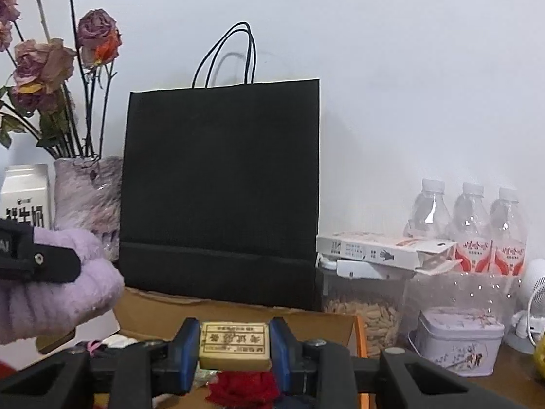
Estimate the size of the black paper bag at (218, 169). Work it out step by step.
Real size ≈ 25.4 cm
Endpoints: (218, 299), (219, 87)
Size in the image = √((219 - 218)² + (299 - 87)²) = 212 px
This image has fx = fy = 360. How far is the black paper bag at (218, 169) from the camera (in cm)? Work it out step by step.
Distance from the camera = focal length · real size / size in the image = 360 · 25.4 / 212 = 43.1 cm
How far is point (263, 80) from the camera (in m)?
0.490
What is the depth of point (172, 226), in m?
0.439
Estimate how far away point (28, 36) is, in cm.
57.4
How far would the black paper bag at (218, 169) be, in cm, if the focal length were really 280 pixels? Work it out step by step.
Distance from the camera = focal length · real size / size in the image = 280 · 25.4 / 212 = 33.5 cm
